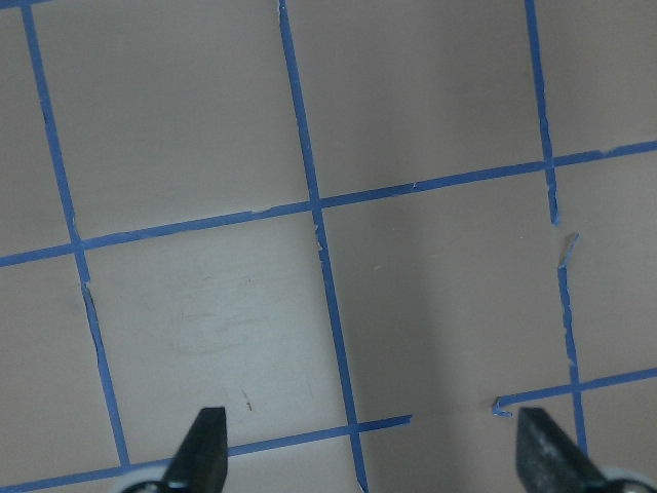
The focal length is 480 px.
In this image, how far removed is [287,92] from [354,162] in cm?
9.5

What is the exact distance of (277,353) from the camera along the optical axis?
1.624 feet

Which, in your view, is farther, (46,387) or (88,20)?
(46,387)

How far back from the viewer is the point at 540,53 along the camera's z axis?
476 mm

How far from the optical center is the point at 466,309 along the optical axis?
0.498 metres

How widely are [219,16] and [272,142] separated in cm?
13.0

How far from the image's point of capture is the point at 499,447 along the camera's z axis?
51.3 centimetres

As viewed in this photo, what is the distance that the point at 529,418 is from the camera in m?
0.137

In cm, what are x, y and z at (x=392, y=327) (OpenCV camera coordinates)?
(6.4, 8.2, 49.7)

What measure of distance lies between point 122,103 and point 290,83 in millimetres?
165

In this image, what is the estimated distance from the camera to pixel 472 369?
0.504 m

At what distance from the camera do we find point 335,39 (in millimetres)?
468

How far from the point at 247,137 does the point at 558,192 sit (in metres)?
0.322

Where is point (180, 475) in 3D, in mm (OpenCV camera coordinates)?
(-35, 53, 111)

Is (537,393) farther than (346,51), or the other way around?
(537,393)

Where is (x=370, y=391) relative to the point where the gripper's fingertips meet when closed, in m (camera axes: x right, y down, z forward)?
(0.029, 0.094, 0.342)

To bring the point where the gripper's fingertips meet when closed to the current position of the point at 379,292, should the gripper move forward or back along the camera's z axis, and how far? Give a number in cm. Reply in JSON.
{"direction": "forward", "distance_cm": 33.3}

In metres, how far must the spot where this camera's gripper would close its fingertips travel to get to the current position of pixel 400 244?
0.340

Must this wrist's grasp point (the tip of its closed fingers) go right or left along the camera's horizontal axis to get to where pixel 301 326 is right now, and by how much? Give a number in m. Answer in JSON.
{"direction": "left", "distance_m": 0.043}

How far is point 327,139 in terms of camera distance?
477 millimetres

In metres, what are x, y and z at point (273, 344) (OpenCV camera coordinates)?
(-0.060, 0.100, 0.494)

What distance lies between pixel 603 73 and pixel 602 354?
0.960 ft

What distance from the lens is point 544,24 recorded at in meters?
0.474

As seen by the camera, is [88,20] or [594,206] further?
[594,206]

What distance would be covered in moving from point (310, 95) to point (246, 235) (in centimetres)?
15.4
